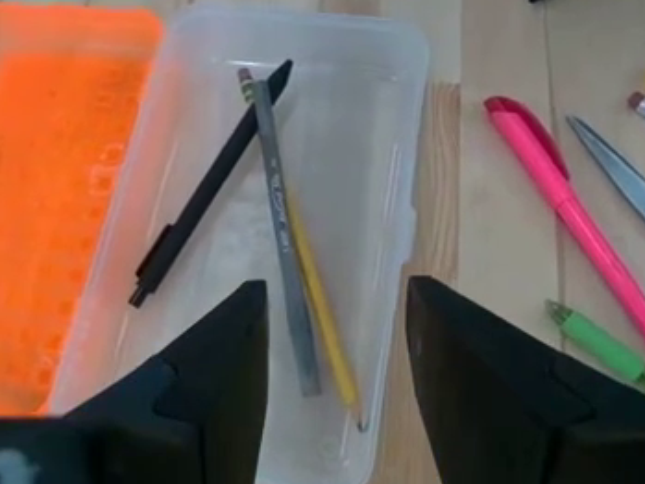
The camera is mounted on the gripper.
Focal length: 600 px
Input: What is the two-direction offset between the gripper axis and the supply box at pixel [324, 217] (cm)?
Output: right 0.6 cm and down 5.0 cm
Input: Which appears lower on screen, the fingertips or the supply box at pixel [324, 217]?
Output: the fingertips
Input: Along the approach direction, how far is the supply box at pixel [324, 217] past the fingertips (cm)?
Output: ~17.7 cm
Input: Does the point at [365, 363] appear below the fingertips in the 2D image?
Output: yes
